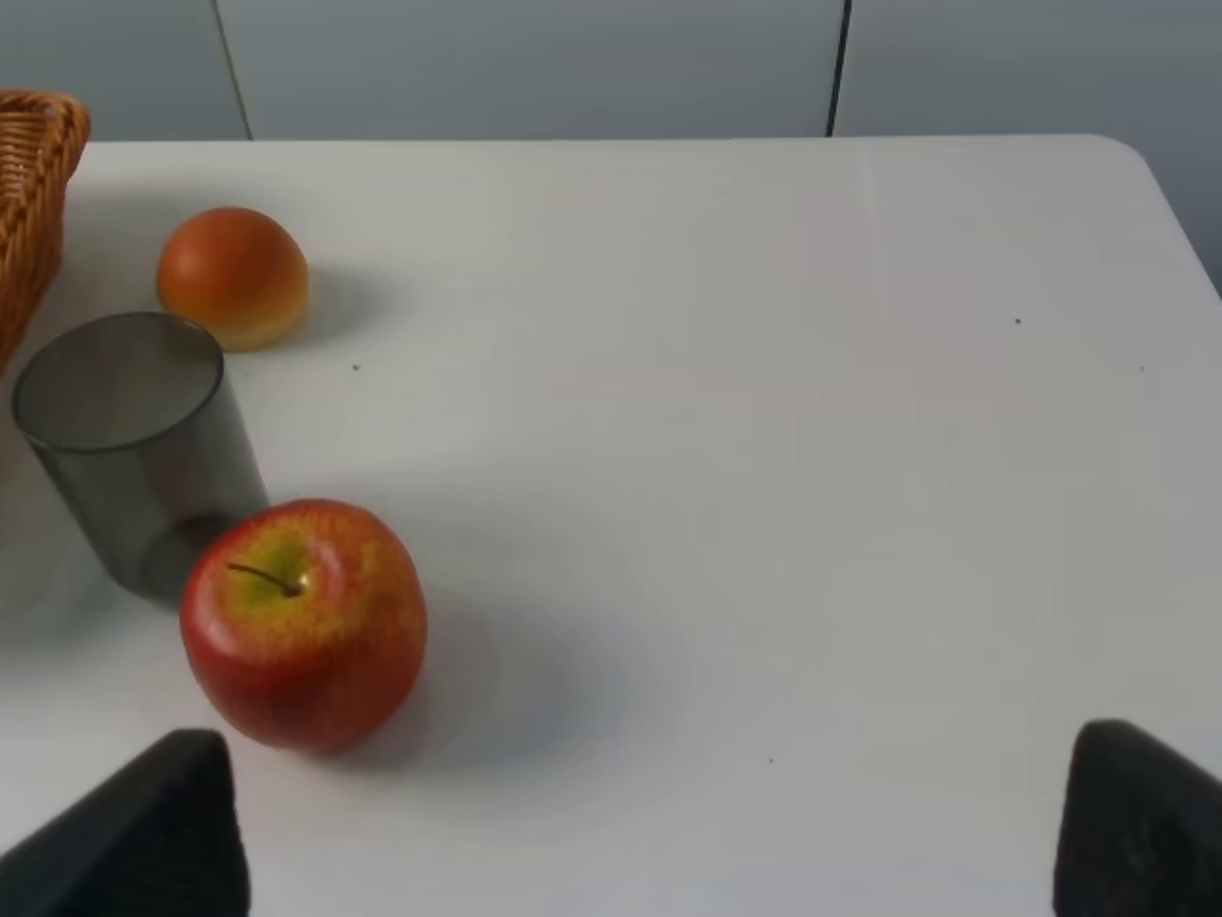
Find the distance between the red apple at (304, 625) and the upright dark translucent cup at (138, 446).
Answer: 0.080 m
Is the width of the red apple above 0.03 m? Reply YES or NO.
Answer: YES
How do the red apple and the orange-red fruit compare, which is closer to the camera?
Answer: the red apple
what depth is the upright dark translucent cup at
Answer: 0.372 m
